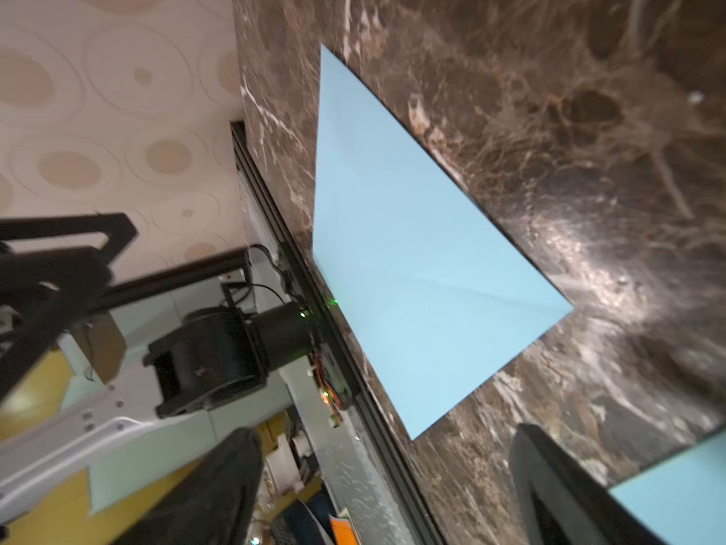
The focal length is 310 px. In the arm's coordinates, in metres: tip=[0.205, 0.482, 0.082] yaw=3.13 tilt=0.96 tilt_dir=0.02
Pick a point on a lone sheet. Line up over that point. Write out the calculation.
Lone sheet: at (415, 257)
Going straight down, the gripper lands at: (520, 351)
Error right in the image ~ -0.067 m
Error up in the image ~ 0.012 m
Image right, in the arm's axes = (cos(yaw), sin(yaw)) = (cos(3.13), sin(3.13)) = (-1.000, 0.012)
Image up, in the arm's axes = (-sin(yaw), cos(yaw)) = (-0.012, -1.000)
Move = error right * image right + error up * image up = -0.067 * (-1.000, 0.012) + 0.012 * (-0.012, -1.000) = (0.067, -0.013) m
New position = tip + move = (0.205, 0.482) + (0.067, -0.013) = (0.272, 0.469) m
Length of the move = sqrt(0.067**2 + (-0.013)**2) = 0.068 m
Lined up to begin with (within 0.02 m)? 0.068 >= 0.02, so no
